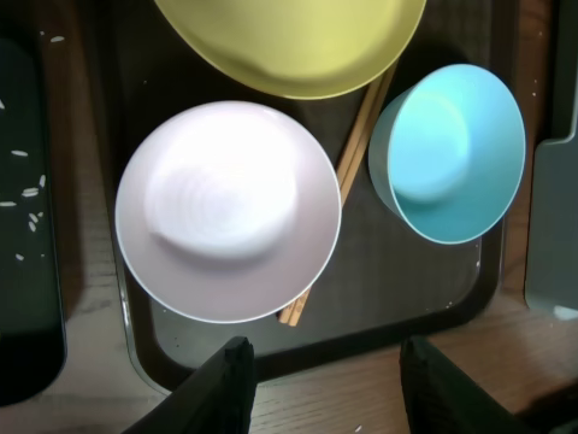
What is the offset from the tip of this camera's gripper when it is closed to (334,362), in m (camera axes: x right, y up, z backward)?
(0.027, -0.077, -0.201)

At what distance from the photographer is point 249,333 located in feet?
0.909

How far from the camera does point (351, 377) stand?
0.314 meters

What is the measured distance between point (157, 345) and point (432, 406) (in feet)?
0.729

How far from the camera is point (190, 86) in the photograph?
0.237 metres

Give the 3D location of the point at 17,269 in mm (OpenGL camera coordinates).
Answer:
(-147, -29, -225)

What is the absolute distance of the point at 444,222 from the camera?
0.927 ft

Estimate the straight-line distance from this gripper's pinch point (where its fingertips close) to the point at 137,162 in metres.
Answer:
0.143

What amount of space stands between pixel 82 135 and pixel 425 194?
0.777ft

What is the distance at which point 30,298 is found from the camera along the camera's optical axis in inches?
9.02

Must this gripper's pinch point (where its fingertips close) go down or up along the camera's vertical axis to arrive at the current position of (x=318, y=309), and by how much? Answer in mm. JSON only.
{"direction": "down", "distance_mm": 35}

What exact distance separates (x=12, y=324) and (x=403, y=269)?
260 mm

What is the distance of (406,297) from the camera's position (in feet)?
1.040

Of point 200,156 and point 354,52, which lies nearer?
point 200,156

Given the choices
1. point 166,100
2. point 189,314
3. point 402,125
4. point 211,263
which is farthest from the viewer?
point 402,125

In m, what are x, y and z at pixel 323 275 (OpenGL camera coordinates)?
(0.026, -0.043, -0.287)

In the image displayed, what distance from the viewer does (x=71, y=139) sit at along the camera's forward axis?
0.736 feet

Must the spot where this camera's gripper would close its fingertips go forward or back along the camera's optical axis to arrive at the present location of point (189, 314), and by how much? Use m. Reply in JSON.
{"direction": "forward", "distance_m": 0.118}

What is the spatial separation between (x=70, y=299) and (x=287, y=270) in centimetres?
12.7

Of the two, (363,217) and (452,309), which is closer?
(363,217)

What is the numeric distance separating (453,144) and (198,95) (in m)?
0.197

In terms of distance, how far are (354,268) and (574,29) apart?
0.859 feet

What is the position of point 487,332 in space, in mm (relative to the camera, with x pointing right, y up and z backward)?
(190, -110, -357)

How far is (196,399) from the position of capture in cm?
6.6

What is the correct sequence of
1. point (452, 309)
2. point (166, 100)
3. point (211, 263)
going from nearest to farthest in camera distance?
point (166, 100), point (211, 263), point (452, 309)

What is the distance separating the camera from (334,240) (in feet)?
0.759

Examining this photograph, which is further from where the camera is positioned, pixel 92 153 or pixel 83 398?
pixel 83 398
